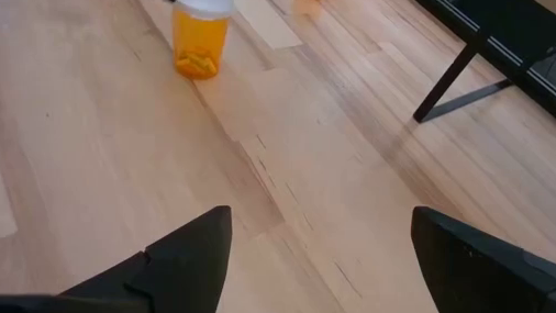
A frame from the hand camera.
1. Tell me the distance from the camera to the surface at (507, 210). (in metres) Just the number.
0.302
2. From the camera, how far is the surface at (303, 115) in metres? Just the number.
0.310
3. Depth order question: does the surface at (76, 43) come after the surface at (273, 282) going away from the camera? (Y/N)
Y
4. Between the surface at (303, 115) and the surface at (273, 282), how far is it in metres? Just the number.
0.149
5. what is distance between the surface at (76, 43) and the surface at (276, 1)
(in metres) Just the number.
0.221
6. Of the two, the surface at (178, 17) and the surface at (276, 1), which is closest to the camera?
surface at (178, 17)
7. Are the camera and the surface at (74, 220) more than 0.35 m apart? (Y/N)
N
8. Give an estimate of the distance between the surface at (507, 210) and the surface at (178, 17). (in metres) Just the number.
0.315
